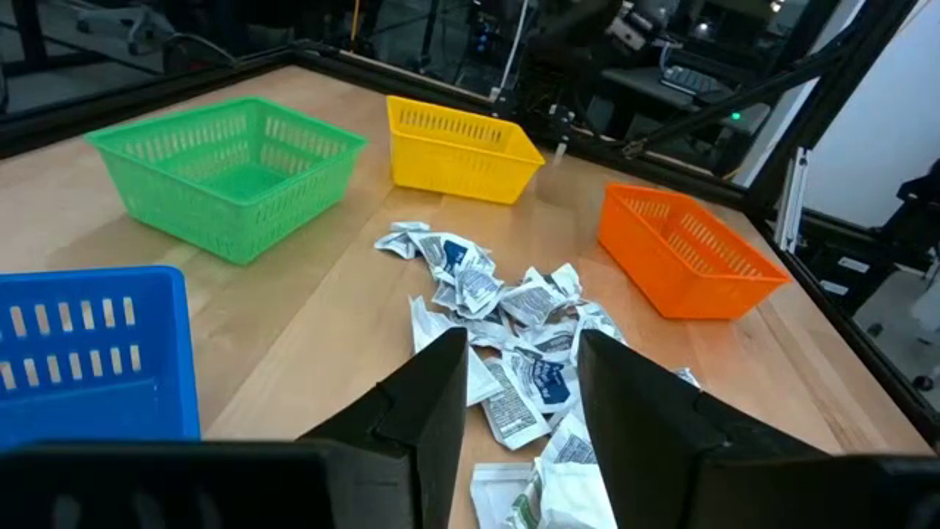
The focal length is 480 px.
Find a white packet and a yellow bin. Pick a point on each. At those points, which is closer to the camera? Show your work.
White packet: pixel (514, 418), depth ~ 25.1 cm
Yellow bin: pixel (464, 155), depth ~ 41.7 cm
Comparison: 25.1 < 41.7
Closer: white packet
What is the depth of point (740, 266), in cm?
44.1
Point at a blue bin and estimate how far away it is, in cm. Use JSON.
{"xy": [96, 346], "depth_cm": 20.1}
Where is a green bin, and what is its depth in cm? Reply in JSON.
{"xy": [229, 169], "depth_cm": 39.9}
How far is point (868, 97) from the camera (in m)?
1.123
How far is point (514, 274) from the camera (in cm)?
38.9
